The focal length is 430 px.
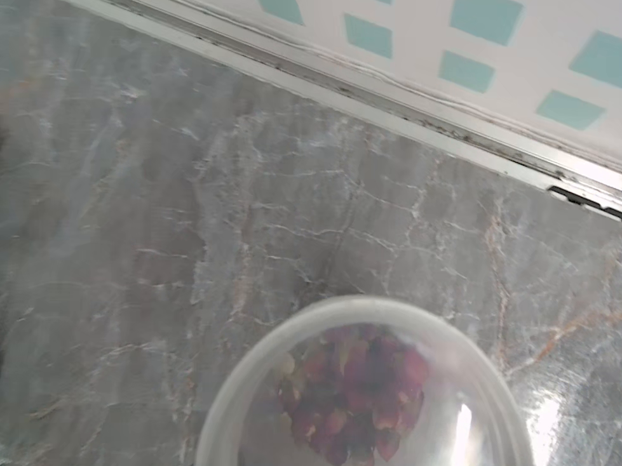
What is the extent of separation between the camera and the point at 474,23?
19.1 centimetres

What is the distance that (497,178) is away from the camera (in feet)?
0.69

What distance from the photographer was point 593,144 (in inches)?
9.07

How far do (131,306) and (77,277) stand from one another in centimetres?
3.3

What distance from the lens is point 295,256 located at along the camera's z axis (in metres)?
0.22

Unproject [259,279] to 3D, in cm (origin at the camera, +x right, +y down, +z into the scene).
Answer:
(-2.4, 2.1, 22.2)

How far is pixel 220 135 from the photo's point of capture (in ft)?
0.79

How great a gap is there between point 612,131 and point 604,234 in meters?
0.06

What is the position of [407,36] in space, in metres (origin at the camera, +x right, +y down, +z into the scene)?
(0.054, -0.100, 0.225)

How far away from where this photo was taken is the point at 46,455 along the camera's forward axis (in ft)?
0.73

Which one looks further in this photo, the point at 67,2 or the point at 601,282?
the point at 67,2

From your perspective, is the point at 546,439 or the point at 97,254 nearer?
the point at 546,439

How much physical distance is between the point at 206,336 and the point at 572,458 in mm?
180

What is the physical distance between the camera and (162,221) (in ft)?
0.78

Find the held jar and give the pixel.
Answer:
(363, 449)

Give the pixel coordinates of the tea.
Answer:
[351,396]

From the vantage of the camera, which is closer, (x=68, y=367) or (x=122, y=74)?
(x=68, y=367)

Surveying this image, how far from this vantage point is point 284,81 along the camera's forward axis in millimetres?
241

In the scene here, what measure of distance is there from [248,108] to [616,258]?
0.671 feet
